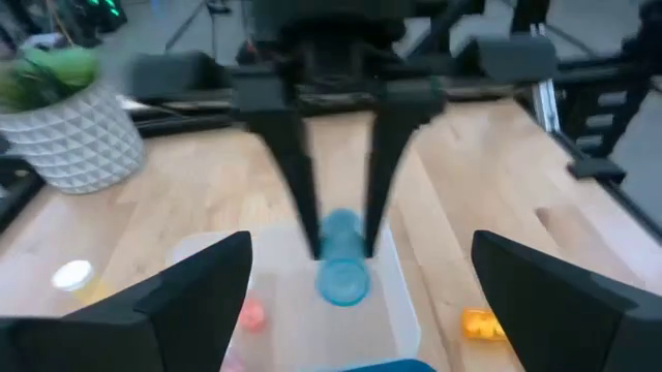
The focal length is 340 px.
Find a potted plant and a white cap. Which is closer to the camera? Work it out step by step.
Potted plant: at (67, 128), depth: about 39.6 cm
White cap: at (72, 275), depth: about 27.8 cm
Compare the depths: 27.8 < 39.6
Closer to the camera: white cap
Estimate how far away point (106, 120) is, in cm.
42.7
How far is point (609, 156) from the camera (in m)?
0.630
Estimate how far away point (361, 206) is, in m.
0.390
